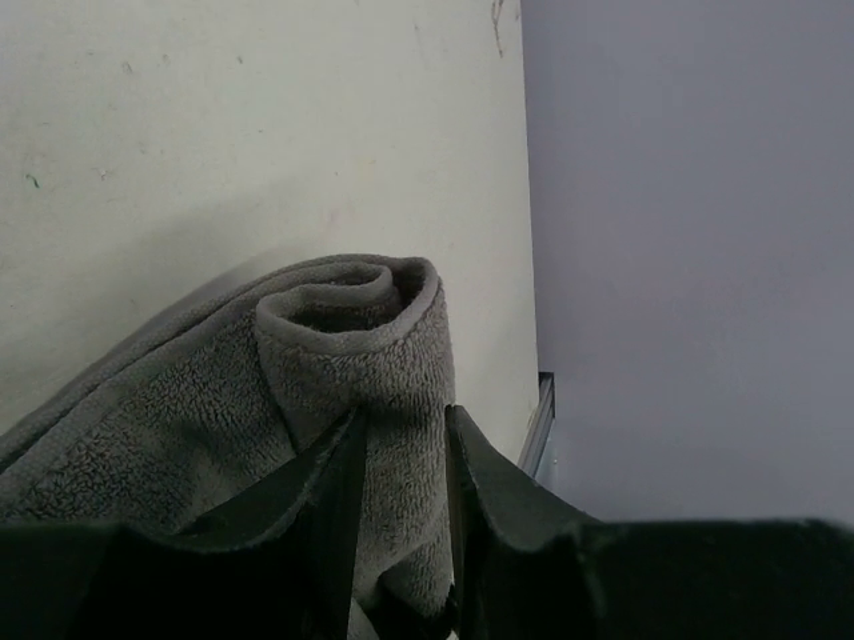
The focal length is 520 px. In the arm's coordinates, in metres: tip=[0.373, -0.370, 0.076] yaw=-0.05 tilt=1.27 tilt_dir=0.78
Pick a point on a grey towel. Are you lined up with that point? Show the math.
Grey towel: pixel (215, 396)
Spot straight below the gripper: (406, 410)
Offset right in the picture ≈ -0.022 m
Offset up in the picture ≈ 0.003 m
Picture right, in the arm's axes = (cos(yaw), sin(yaw)) = (cos(-0.05), sin(-0.05)) = (0.999, -0.050)
Picture up, in the arm's axes = (-sin(yaw), cos(yaw)) = (0.050, 0.999)
Move = offset right × picture right + offset up × picture up = -0.022 × (0.999, -0.050) + 0.003 × (0.050, 0.999) = (-0.022, 0.004) m
New position = tip + move = (0.373, -0.370) + (-0.022, 0.004) = (0.351, -0.366) m
Length of the move = √((-0.022)² + 0.004²) = 0.022 m
Lined up (within 0.02 m)? 0.022 ≥ 0.02, so no
